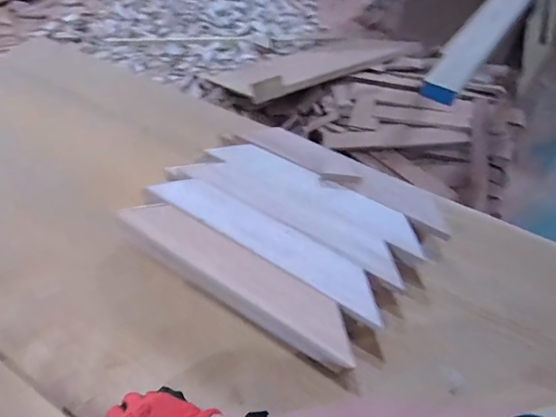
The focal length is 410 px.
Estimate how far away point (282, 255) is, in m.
0.547
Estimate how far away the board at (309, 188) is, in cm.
64.1
